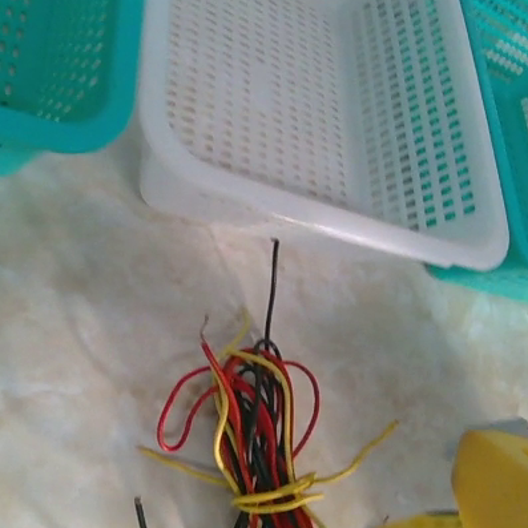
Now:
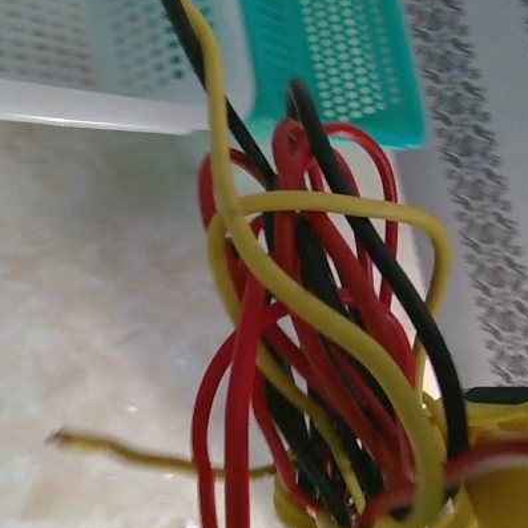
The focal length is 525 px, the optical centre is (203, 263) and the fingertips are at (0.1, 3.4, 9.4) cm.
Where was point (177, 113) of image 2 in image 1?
[441, 249]
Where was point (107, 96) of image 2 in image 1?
[392, 227]
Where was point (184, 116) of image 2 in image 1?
[446, 252]
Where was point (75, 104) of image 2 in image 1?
[368, 229]
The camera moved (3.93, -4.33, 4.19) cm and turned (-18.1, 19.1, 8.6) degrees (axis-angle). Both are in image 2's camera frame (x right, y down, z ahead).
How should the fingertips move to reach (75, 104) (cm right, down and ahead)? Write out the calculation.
In image 1: (368, 229)
Lens distortion: small
Corrected for the turn = (368, 229) rotated by (18.1, -19.1, -8.6) degrees = (173, 45)
Shift in x = 173 - 75 = 98 px
Pixels from centre = 173 - 203 = -30 px
Depth = (focal length × move right - pixels from centre × move ahead) / shift = (525 × 3.93 - (-30) × 4.19) / 98 = (2063.25 - (-125.7)) / 98 = 2188.95 / 98 = 22.3 cm
Right of the camera = (x - centre x) × depth / focal length = (75 - 203) × 22.3 / 525 = -5.4 cm
Down from the camera = (y - centre y) × depth / focal length = (104 - 263) × 22.3 / 525 = -6.8 cm
From the fingertips = (right, down, depth) - fingertips = (-5.4, -6.8, 22.3) - (0.1, 3.4, 9.4) = (-5.5, -10.2, 12.9) cm
Between the fingers? no
